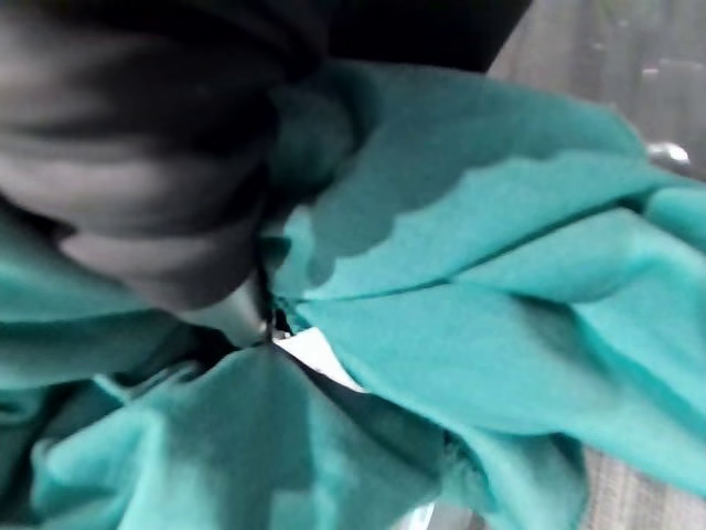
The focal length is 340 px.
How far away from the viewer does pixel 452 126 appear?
72mm

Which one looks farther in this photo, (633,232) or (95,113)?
(633,232)

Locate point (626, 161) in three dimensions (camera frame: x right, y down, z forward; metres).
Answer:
(0.056, -0.025, 0.069)

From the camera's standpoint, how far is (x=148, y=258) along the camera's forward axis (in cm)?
6.2

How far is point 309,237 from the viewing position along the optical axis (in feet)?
0.227

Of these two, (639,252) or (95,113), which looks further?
(639,252)

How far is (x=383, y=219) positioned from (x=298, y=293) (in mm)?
24

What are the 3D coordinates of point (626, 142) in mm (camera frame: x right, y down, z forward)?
(60, -30, 74)

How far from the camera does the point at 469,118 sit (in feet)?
0.237

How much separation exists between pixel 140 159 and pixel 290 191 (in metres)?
0.029

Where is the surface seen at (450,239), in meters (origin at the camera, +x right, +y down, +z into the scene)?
(0.021, -0.009, 0.068)

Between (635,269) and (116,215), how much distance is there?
0.093 metres

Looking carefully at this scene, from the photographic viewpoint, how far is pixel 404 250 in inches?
2.72

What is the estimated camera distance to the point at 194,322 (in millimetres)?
82

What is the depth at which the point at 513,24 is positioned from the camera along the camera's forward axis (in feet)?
0.295

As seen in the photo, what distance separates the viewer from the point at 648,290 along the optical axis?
6.6cm

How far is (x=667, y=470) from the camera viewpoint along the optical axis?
0.219ft

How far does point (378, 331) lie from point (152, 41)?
58 mm

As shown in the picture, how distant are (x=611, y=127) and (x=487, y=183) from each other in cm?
3.2

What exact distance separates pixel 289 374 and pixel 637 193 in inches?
3.44
